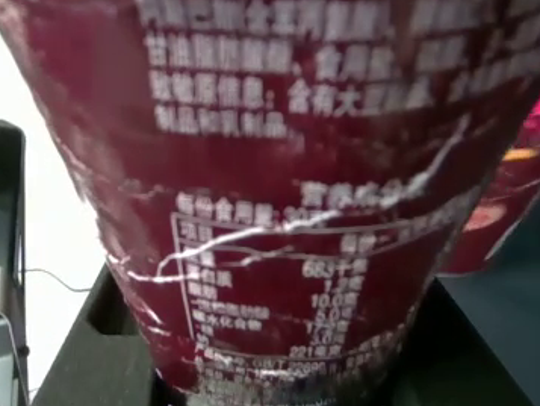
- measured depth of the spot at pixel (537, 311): 26.0cm
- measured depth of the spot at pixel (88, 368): 7.6cm
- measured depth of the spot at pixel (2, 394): 37.5cm
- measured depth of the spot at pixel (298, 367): 6.8cm
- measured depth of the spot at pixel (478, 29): 3.9cm
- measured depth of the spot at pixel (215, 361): 6.8cm
